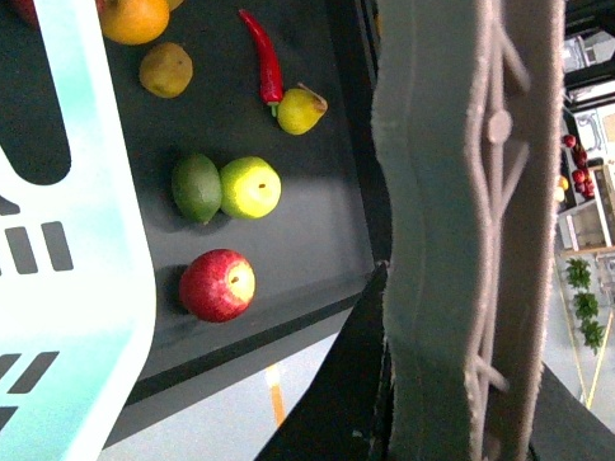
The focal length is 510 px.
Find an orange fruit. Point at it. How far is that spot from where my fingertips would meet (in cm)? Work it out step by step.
Where the fingertips would meet: pixel (414, 279), depth ≈ 10.2 cm
Orange fruit: pixel (135, 15), depth ≈ 51.5 cm
Ahead = object depth − fingertip depth = 51.5 − 10.2 = 41.3 cm
Right of the fingertips ≈ -24.9 cm
Down from the fingertips ≈ -18.2 cm
Total distance = √(ahead² + right² + down²) = √(41.3² + (-24.9)² + (-18.2)²) = 51.5 cm
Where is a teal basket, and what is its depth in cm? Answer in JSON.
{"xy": [59, 323], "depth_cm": 23.0}
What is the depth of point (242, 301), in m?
0.548
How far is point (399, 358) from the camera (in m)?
0.064
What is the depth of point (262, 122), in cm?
74.4
